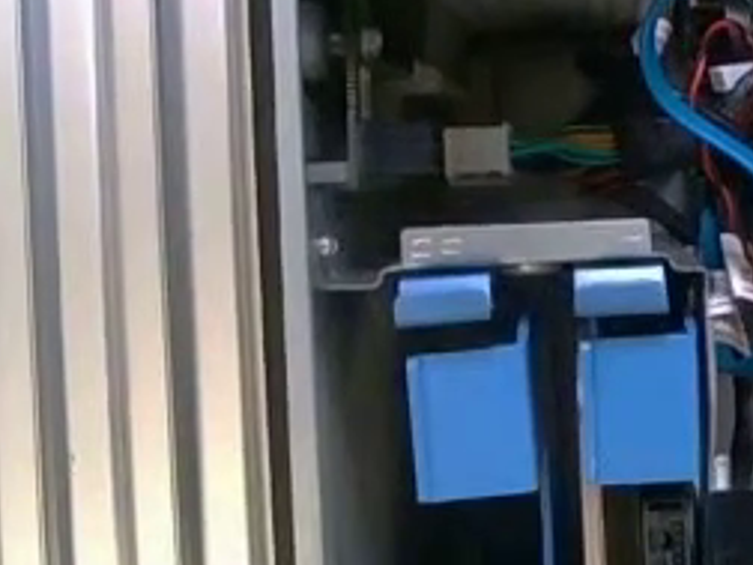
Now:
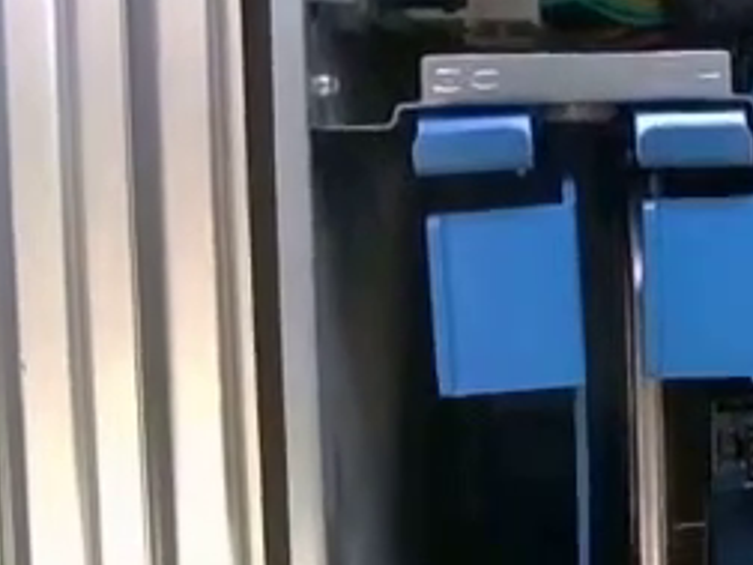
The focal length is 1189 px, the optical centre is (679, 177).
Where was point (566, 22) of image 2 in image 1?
[533, 167]
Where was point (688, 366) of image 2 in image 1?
[621, 475]
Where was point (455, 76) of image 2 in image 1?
[428, 244]
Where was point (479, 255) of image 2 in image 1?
[449, 388]
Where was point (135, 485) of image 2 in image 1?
[169, 563]
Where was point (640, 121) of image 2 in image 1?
[578, 277]
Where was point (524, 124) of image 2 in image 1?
[484, 282]
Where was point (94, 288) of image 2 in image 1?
[132, 388]
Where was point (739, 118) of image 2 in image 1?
[657, 273]
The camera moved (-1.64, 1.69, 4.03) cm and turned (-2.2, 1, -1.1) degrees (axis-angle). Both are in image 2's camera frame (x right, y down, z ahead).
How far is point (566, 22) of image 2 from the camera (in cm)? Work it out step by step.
Same point in image 1: (533, 167)
Lens distortion: small
With the camera's turn undone = (533, 167) rotated by (2.2, -1, 1.1) degrees = (512, 118)
Disparity in y = 118 - 22 = 96 px
Pixels from centre = 118 - 177 = -59 px
Depth = (focal length * move down - pixels from centre * move ahead) / disparity = (1189 * 1.69 - (-59) * 4.03) / 96 = (2009.41 - (-237.77)) / 96 = 2247.18 / 96 = 23.4 cm
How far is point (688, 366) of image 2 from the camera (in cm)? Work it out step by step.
Same point in image 1: (621, 475)
Lens distortion: small
With the camera's turn undone = (621, 475) rotated by (2.2, -1, 1.1) degrees = (596, 426)
Disparity in x = 596 - 688 = -92 px
Pixels from centre = 596 - 679 = -83 px
Depth = (focal length * move right - pixels from centre * move ahead) / disparity = (1189 * (-1.64) - (-83) * 4.03) / (-92) = (-1949.96 - (-334.49)) / (-92) = -1615.47 / (-92) = 17.6 cm
